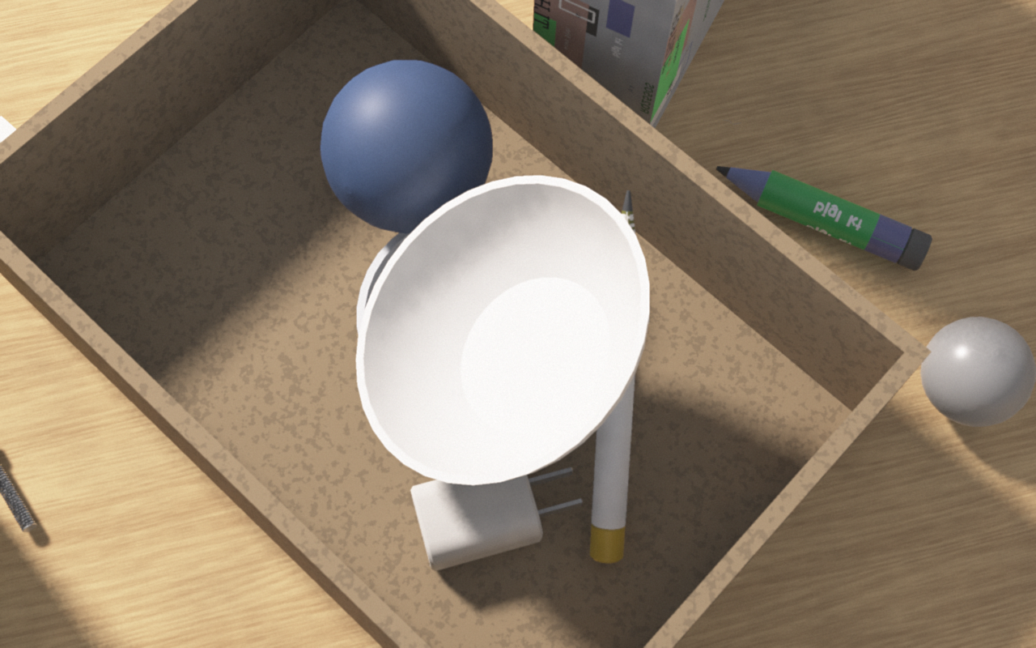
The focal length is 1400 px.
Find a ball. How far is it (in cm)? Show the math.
Location: (405, 143)
Edge pixels: (332, 188), (474, 94)
Span in pixels = √((474 − 332)² + (188 − 94)²) = 170 px
Actual span ≈ 6.5 cm
Distance from the camera = focal length × actual span / span in pixels = 1400 × 6.5 / 170 = 53.5 cm
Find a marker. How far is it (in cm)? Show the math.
Location: (833, 215)
Edge pixels: (716, 167), (926, 254)
Span in pixels = √((926 − 716)² + (254 − 167)²) = 227 px
Actual span ≈ 9.3 cm
Distance from the camera = focal length × actual span / span in pixels = 1400 × 9.3 / 227 = 57.4 cm
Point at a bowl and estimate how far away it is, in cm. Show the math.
Location: (503, 330)
Edge pixels: (387, 448), (620, 214)
Span in pixels = √((620 − 387)² + (448 − 214)²) = 330 px
Actual span ≈ 11.5 cm
Distance from the camera = focal length × actual span / span in pixels = 1400 × 11.5 / 330 = 48.8 cm
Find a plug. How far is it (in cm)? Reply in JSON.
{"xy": [481, 517], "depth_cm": 51.9}
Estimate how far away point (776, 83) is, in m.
0.617
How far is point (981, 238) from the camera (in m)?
0.591
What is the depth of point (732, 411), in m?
0.559
